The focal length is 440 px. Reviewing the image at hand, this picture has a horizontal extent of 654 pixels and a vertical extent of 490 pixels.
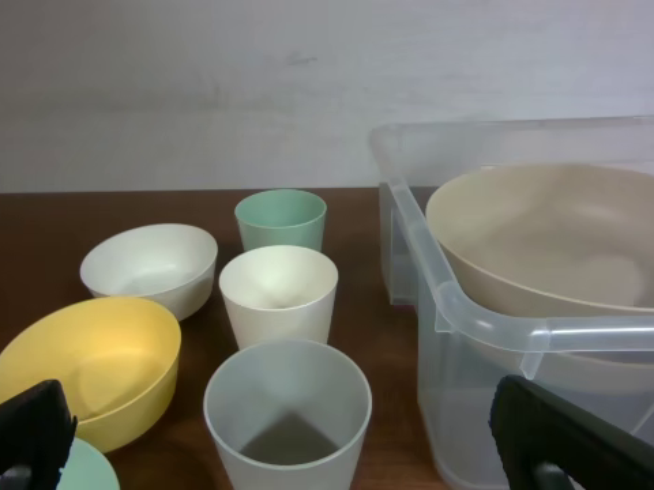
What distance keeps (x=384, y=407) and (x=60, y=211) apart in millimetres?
513

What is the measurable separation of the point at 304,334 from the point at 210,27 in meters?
0.435

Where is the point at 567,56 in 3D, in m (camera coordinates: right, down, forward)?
(0.287, -0.227, 0.556)

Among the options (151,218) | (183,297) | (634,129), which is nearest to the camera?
(183,297)

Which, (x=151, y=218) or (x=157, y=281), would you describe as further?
(x=151, y=218)

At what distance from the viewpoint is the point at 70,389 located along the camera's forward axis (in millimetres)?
303

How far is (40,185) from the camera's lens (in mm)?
629

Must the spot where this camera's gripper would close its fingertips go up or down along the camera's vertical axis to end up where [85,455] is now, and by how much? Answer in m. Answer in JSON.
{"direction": "down", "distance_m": 0.075}

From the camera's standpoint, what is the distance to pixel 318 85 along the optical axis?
0.567 meters

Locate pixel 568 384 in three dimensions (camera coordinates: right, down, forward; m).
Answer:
(0.105, 0.061, 0.201)

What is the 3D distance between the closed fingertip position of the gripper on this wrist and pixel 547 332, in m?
0.127

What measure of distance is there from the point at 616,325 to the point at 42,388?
189 millimetres

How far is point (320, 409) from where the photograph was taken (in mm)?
252

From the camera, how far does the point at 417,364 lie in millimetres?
340

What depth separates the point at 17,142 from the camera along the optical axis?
0.597 m

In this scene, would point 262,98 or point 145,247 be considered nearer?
point 145,247

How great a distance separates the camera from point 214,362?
336mm

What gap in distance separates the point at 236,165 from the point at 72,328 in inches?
13.91

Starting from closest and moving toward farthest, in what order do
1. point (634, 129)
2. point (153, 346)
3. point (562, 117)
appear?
1. point (153, 346)
2. point (634, 129)
3. point (562, 117)

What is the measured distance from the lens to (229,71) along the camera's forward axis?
1.829ft

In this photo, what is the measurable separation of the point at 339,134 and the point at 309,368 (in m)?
0.416

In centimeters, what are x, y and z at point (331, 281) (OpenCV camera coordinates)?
(0.2, 2.4, 29.4)

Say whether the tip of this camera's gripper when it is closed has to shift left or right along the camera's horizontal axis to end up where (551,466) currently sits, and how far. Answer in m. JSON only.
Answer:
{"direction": "right", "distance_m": 0.051}

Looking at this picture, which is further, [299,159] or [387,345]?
[299,159]

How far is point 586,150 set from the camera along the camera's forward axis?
1.342 ft

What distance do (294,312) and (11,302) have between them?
1.047 ft

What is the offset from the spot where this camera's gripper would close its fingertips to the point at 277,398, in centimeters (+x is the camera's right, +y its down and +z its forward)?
(-1.9, 5.4, 15.8)
